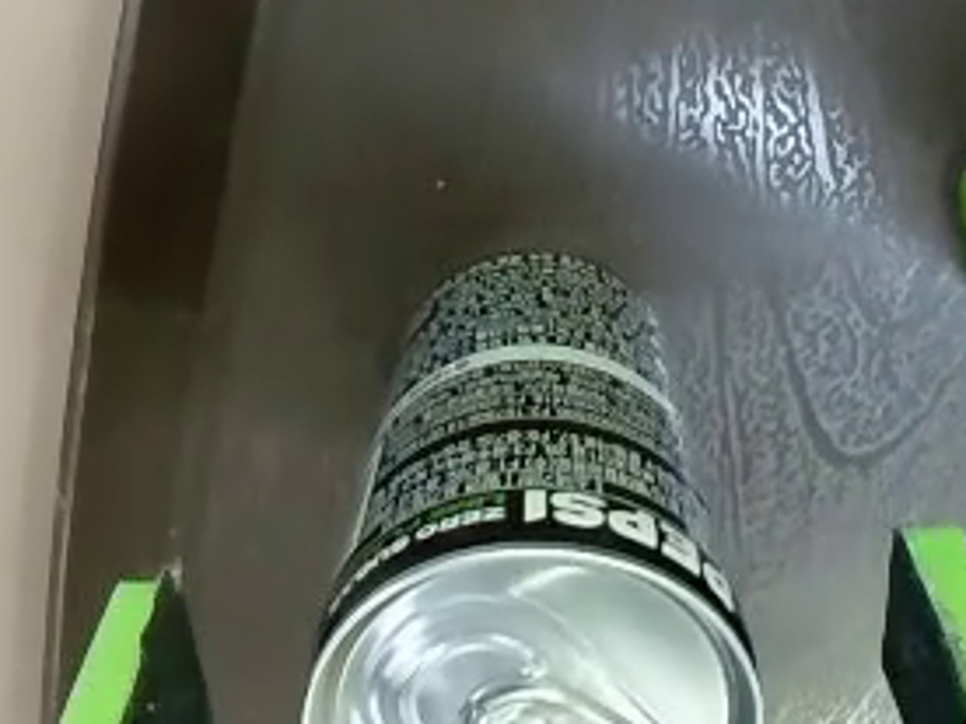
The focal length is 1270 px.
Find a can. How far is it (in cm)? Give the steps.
Position in the image: (533, 701)
Edges: (337, 578), (726, 578)
Span in pixels = 726 - 337 = 389 px
Physical span ≈ 4.3 cm
Depth = focal length * physical span / span in pixels = 1270 * 4.3 / 389 = 14.0 cm
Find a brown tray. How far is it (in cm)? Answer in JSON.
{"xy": [299, 169], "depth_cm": 23.9}
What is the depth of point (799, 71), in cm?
23.5
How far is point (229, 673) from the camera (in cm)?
26.6
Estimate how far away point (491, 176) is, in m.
0.24
